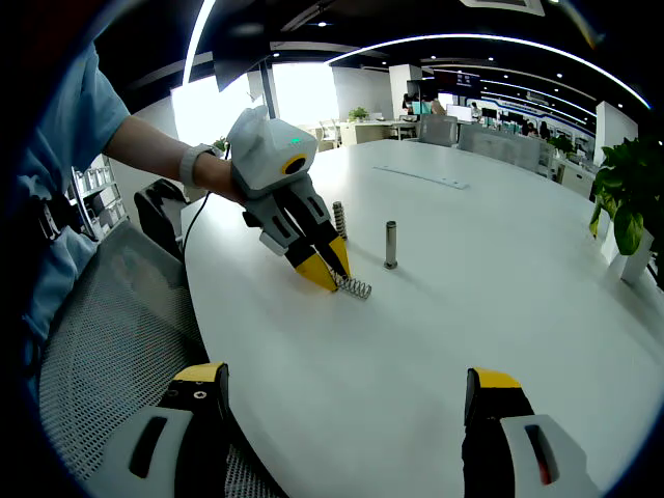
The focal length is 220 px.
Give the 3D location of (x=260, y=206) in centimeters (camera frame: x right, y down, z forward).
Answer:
(-8.0, -5.7, 20.3)

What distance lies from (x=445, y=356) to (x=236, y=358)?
0.630 feet

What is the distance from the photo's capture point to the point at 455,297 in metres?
0.209

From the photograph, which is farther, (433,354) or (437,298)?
(437,298)

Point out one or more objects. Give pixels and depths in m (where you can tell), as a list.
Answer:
- bare metal pin (391, 244): 0.239 m
- mesh chair (105, 343)

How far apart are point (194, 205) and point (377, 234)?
2.162ft

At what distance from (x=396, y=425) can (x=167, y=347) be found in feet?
0.826

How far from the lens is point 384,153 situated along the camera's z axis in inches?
30.28

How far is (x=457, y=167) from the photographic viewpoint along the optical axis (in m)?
0.574

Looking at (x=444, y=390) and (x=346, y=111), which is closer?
(x=444, y=390)

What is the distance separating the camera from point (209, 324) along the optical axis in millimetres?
217

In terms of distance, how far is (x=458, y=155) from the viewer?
72.4cm

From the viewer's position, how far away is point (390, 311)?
208 millimetres

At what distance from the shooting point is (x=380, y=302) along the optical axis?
21.9 centimetres

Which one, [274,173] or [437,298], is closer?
[274,173]

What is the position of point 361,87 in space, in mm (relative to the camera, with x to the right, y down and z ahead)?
(468, -4252, 4028)

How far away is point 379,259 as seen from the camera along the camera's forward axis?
0.271 metres

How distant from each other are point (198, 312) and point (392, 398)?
0.241 metres
